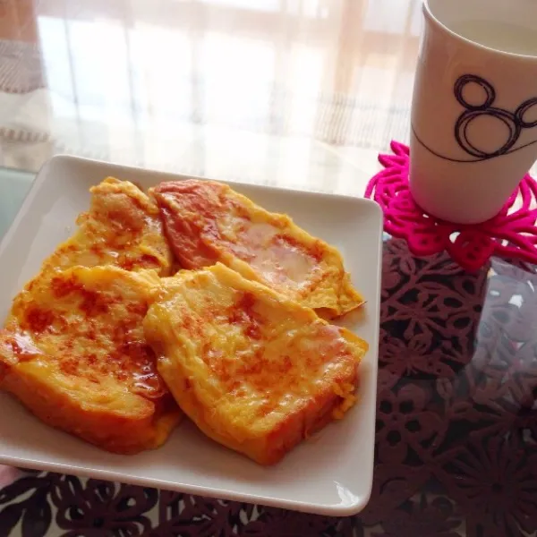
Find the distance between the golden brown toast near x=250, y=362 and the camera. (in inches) 20.5 in
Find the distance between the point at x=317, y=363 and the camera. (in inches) 20.6 in
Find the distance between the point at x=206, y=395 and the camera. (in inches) 19.6 in
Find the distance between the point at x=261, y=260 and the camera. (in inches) 22.9 in
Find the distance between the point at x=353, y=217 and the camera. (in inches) 24.7 in
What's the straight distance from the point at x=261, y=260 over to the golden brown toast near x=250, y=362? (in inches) 3.2 in
